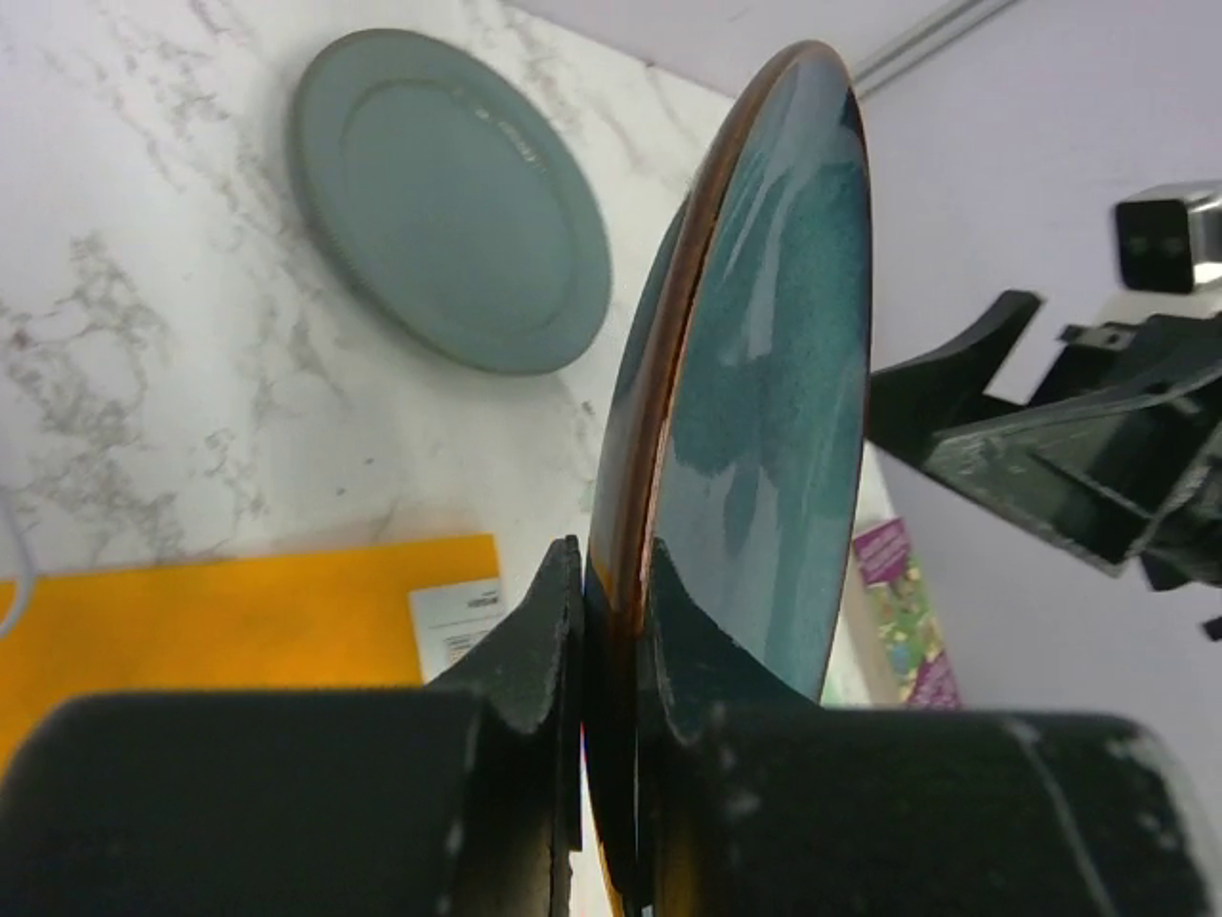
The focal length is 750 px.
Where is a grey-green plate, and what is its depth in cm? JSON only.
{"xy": [449, 201], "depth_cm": 44.7}
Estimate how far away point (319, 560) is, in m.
0.34
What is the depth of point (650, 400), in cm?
10.3
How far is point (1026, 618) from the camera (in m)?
0.78
